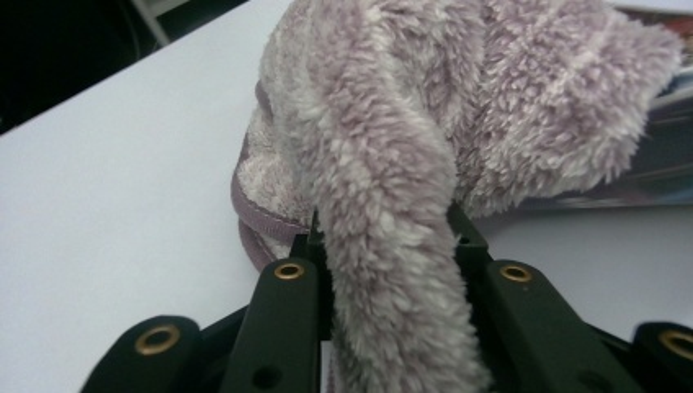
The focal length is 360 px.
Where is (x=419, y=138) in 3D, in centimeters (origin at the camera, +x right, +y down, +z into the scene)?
(1.5, -1.2, 7.3)

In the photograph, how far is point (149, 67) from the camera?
0.958 ft

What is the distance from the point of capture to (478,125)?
9.5 centimetres

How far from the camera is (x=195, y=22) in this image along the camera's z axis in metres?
1.81

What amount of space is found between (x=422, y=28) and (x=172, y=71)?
257 millimetres

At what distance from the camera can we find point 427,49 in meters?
0.09

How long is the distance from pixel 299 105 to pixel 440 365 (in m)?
0.06

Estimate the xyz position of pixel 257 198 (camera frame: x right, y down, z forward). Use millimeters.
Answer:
(-33, 1, 131)

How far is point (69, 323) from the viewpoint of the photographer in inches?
6.19

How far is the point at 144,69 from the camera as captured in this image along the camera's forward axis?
0.960 ft

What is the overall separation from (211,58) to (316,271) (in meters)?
0.26

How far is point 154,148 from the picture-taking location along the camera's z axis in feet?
0.73

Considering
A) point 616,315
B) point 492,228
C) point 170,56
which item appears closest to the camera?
point 616,315

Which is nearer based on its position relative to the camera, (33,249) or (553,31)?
(553,31)

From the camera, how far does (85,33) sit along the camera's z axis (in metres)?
1.25

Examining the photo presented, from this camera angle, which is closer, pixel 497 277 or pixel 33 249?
pixel 497 277

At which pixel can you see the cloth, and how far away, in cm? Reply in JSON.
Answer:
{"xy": [384, 164], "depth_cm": 7.2}
